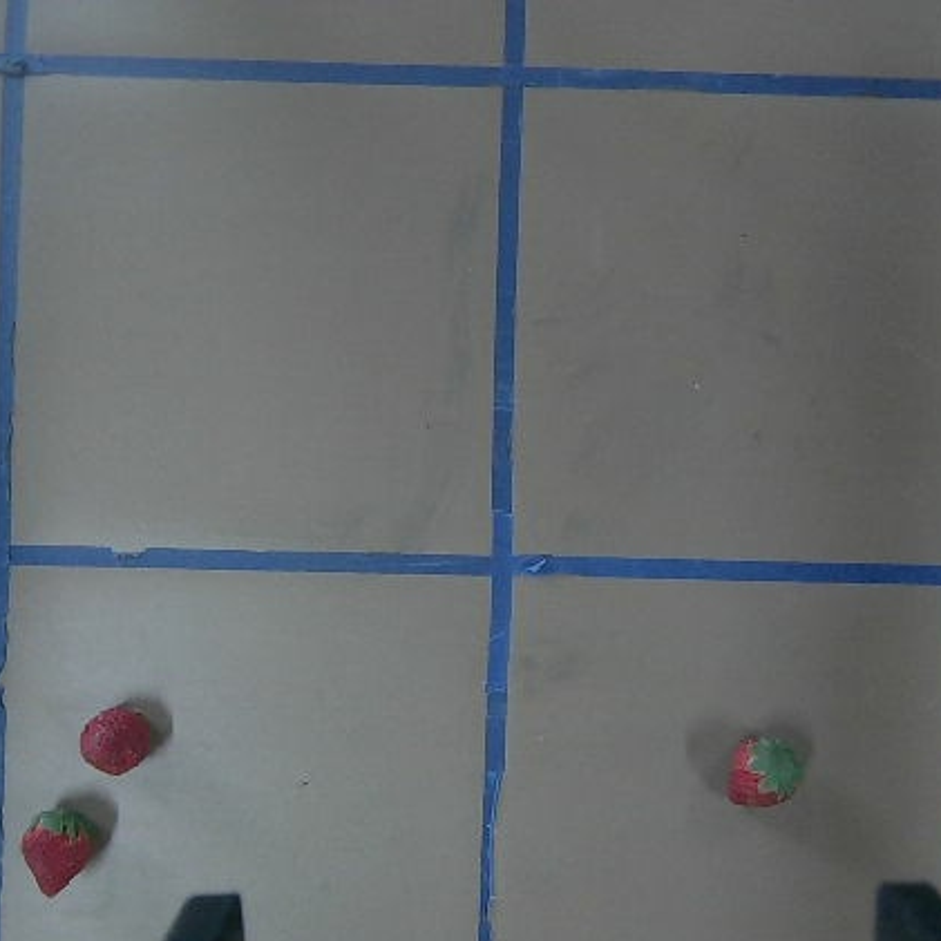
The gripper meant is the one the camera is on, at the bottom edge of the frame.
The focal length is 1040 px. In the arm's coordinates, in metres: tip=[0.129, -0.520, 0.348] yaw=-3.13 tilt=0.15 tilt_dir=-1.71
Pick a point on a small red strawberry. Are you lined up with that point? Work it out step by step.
Small red strawberry: pixel (61, 839)
Going straight down, the gripper lands at: (492, 692)
Error right in the image ≈ -0.204 m
Error up in the image ≈ -0.061 m
Image right, in the arm's axes = (cos(yaw), sin(yaw)) = (cos(-3.13), sin(-3.13)) = (-1.000, -0.012)
Image up, in the arm's axes = (-sin(yaw), cos(yaw)) = (0.012, -1.000)
Move = error right * image right + error up * image up = -0.204 * (-1.000, -0.012) + (-0.061) * (0.012, -1.000) = (0.203, 0.063) m
New position = tip + move = (0.129, -0.520) + (0.203, 0.063) = (0.332, -0.457) m
Length of the move = sqrt(0.203^2 + 0.063^2) = 0.213 m
Lined up (within 0.02 m)? 0.213 >= 0.02, so no
